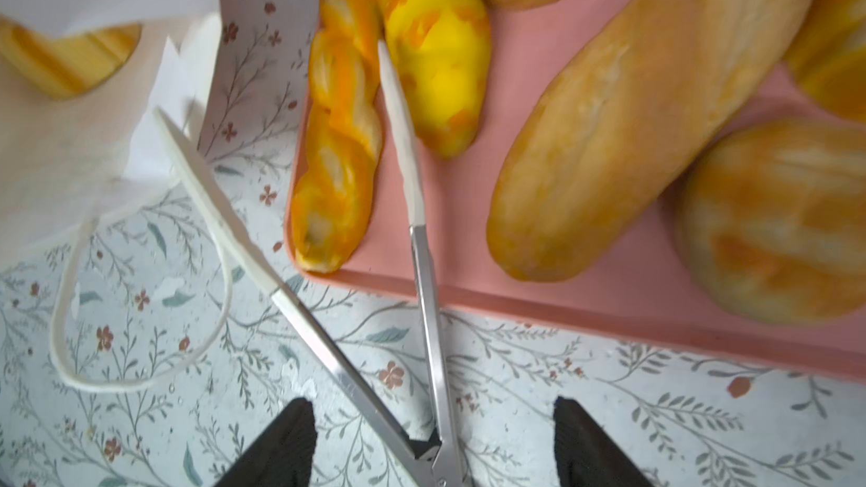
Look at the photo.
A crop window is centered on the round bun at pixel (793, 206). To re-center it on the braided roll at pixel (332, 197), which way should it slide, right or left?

left

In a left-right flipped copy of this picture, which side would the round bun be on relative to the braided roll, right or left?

left

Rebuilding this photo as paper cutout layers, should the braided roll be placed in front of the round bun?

no

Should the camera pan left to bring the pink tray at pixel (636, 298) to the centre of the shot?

no

